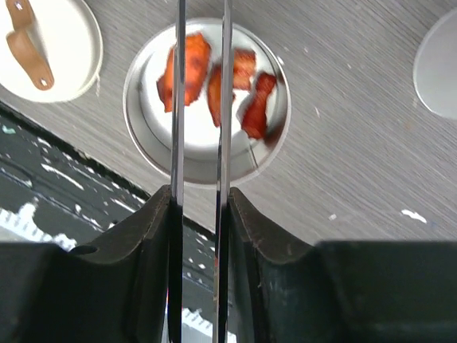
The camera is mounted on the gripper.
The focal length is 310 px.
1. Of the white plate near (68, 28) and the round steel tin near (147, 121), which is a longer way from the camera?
The round steel tin
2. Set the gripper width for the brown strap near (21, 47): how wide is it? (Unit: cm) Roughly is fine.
Roughly 2 centimeters
